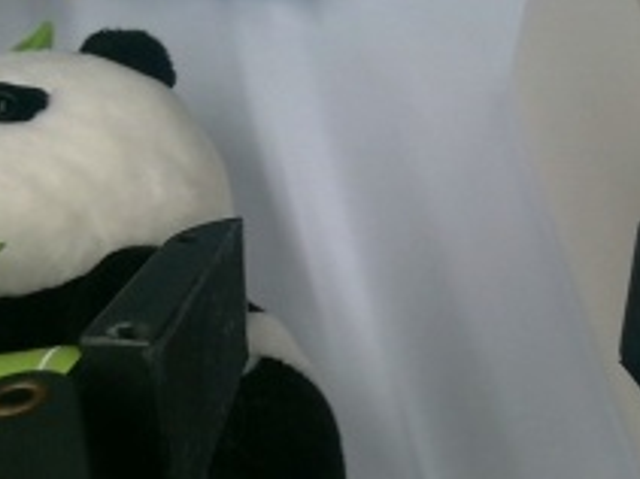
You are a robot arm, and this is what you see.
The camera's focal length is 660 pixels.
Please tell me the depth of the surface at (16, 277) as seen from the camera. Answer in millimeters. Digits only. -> 187
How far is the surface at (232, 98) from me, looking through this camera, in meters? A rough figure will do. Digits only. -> 0.32
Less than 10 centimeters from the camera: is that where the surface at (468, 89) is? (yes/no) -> no
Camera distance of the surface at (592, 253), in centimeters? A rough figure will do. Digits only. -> 24
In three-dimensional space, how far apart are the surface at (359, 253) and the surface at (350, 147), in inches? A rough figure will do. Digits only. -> 2
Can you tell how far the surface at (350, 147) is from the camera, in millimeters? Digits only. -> 305
